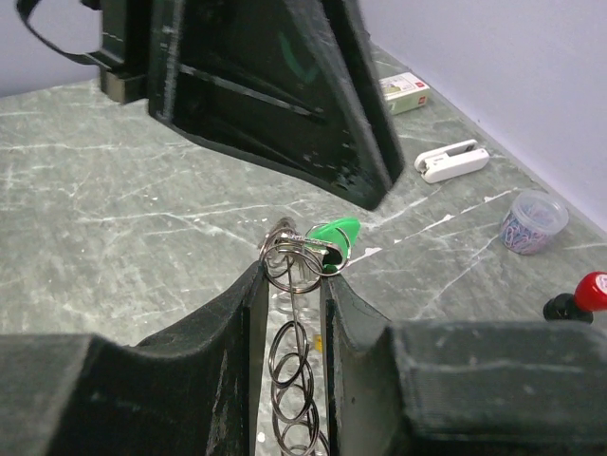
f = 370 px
(1) How is the red-capped knob positioned relative to the gripper's fingertips? Answer with x, y, z in mm, where the camera axes are x right, y down, z forward.
Solution: (269, 46, 200)
(2) Give me the position of the white stapler, taking the gripper's closed fingertip point as the reference, in mm along the camera axes (x right, y down, z forward).
Solution: (191, -103, 358)
